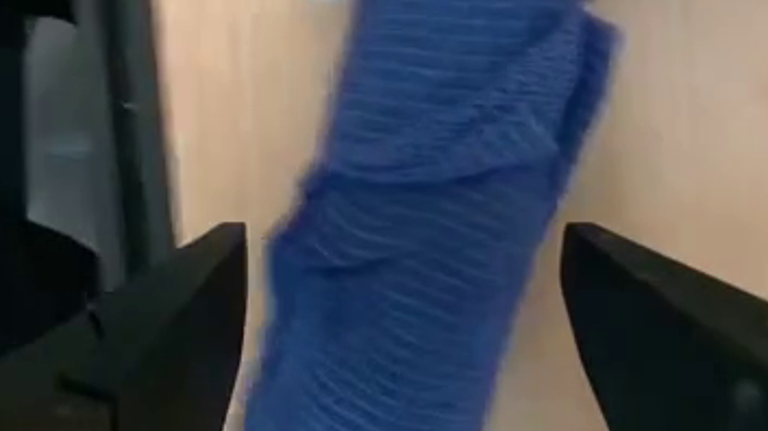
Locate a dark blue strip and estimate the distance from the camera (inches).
x=429, y=236, 4.2 inches

